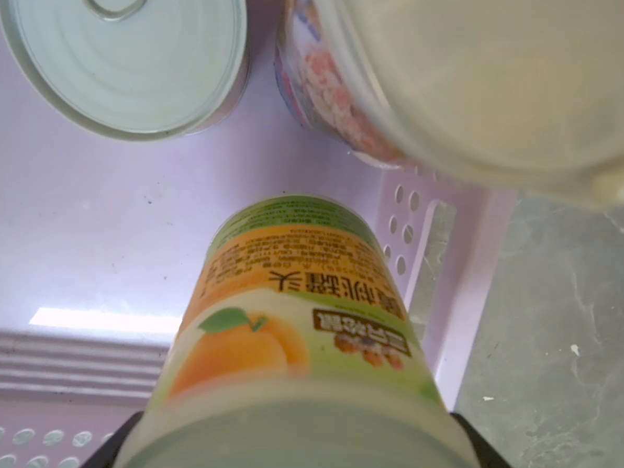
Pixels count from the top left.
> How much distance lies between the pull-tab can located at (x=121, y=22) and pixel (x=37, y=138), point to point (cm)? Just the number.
9.6
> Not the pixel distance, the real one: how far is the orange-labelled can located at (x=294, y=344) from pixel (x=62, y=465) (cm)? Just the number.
19.4
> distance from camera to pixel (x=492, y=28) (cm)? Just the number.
5.4
